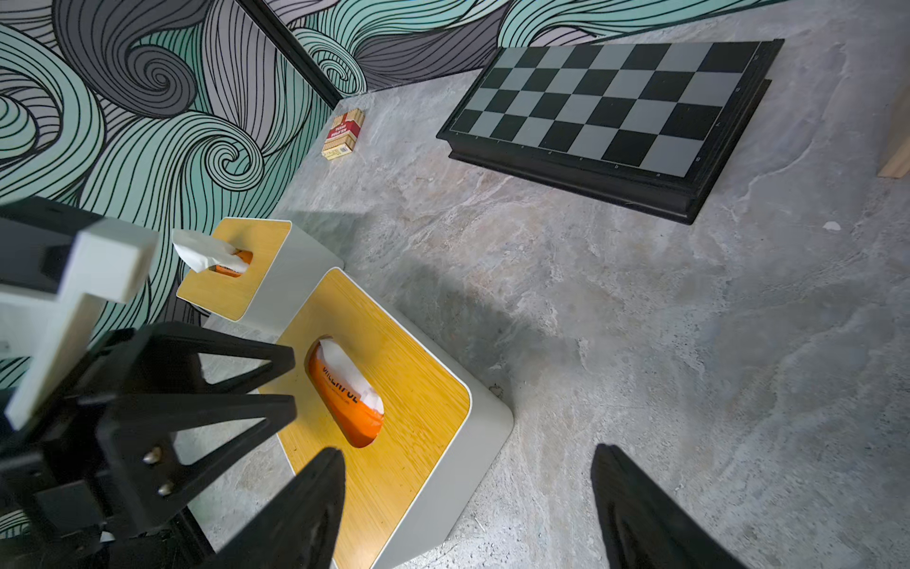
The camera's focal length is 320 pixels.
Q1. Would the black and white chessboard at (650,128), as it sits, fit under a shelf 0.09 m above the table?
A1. yes

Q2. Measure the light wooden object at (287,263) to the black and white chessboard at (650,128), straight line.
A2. 0.418 m

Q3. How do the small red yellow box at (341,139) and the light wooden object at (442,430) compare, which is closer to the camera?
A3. the light wooden object

